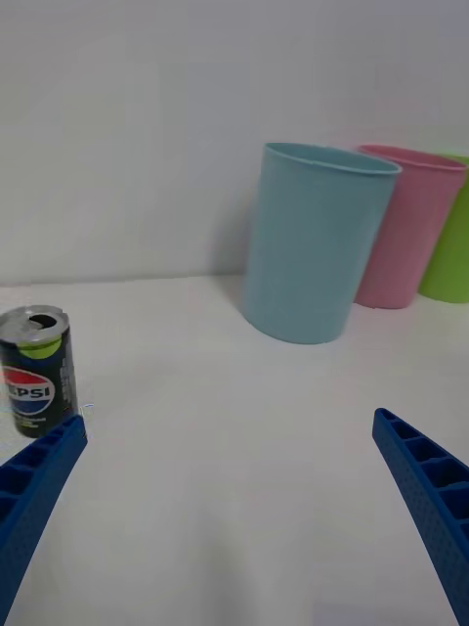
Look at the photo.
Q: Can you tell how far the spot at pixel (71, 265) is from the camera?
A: Estimated at 55.6 cm.
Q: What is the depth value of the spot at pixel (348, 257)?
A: 44.1 cm from the camera.
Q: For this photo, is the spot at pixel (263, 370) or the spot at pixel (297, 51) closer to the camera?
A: The spot at pixel (263, 370), by the look of it.
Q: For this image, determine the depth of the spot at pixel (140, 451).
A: About 32.3 cm from the camera.
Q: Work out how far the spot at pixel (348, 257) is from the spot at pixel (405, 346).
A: It comes to 16.6 cm.
